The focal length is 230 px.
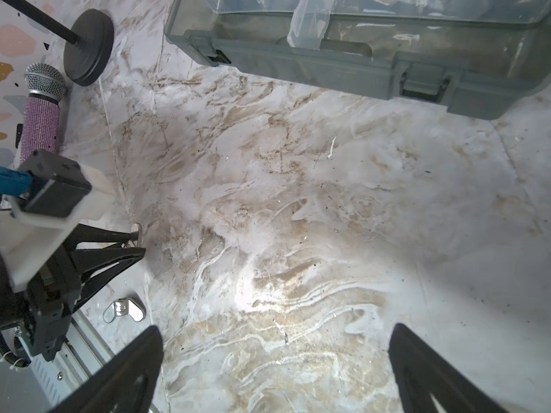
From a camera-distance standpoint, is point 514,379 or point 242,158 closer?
point 514,379

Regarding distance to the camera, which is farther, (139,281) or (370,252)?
(139,281)

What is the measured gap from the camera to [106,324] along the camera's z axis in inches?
11.93

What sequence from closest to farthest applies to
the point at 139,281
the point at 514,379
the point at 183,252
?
1. the point at 514,379
2. the point at 183,252
3. the point at 139,281

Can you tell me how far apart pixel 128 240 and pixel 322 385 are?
0.241m

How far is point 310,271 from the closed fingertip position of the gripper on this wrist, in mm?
106

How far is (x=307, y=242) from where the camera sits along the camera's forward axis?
201 mm

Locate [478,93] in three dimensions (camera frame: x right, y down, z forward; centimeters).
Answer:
(11.3, -5.9, 12.8)

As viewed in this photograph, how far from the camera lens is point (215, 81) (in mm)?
264

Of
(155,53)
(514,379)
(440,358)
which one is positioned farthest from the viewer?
(155,53)

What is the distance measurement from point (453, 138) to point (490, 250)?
74mm

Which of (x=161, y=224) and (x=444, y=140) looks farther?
(x=161, y=224)

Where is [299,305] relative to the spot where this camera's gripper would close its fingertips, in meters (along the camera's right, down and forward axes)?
(0.020, 0.029, 0.103)

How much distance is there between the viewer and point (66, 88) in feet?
1.342

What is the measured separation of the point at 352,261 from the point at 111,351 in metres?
0.319

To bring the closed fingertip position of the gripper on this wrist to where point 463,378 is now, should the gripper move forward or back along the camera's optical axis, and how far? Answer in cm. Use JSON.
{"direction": "back", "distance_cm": 2.9}

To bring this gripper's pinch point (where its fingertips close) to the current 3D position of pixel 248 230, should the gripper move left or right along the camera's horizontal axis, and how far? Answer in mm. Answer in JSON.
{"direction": "left", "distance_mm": 28}

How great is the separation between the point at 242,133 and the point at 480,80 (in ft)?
0.610

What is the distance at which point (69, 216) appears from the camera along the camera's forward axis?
16.4 centimetres

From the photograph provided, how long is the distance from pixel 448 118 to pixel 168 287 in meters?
0.301

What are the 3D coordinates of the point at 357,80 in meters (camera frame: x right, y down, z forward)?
(0.060, -0.086, 0.167)

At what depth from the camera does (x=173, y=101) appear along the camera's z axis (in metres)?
0.290

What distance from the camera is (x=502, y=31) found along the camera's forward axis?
0.512 feet

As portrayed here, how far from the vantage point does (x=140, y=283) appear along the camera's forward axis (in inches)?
11.14

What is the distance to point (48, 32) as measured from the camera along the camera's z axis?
496mm

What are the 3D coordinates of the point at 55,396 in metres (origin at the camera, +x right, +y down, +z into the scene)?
(-0.310, 0.249, 0.328)

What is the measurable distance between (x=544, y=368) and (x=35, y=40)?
2.805 ft
